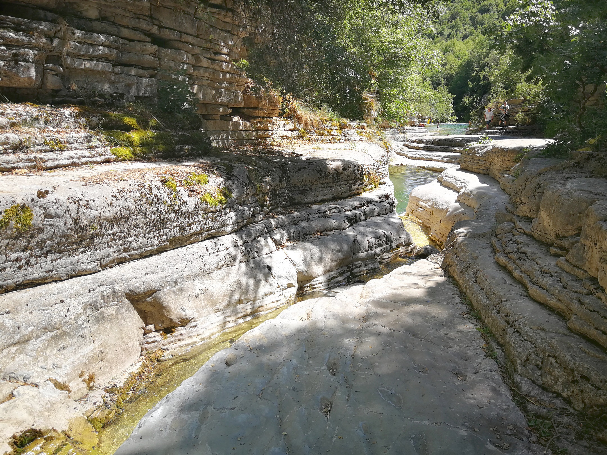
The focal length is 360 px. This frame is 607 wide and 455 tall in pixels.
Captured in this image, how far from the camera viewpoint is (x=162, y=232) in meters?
3.89

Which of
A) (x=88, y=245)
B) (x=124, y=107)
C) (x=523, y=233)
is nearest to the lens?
(x=88, y=245)

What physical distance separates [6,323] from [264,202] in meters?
3.28

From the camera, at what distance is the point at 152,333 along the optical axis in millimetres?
3674

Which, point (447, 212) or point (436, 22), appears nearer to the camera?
point (447, 212)

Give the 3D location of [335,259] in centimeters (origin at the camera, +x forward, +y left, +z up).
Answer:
(536, -48, -48)

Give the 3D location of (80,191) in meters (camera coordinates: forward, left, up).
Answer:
(3.33, 2.09, 0.33)

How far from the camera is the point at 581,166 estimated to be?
163 inches

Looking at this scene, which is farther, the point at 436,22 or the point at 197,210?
the point at 436,22

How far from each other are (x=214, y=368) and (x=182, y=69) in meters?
5.18

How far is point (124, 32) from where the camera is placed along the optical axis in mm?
5258

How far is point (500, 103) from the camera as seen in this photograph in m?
18.7

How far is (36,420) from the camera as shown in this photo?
2.45 meters

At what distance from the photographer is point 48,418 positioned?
8.30 feet

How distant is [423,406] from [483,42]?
80635 millimetres

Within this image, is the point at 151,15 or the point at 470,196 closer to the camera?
the point at 151,15

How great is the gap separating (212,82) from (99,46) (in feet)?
6.89

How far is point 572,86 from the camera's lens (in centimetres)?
522

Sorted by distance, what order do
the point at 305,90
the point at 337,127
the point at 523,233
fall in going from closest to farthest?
the point at 523,233 < the point at 305,90 < the point at 337,127

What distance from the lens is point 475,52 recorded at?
56875 mm

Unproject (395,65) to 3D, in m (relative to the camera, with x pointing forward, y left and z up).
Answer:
(12.20, -3.17, 5.58)

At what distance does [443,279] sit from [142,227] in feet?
12.2

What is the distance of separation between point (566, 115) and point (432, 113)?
34.7m
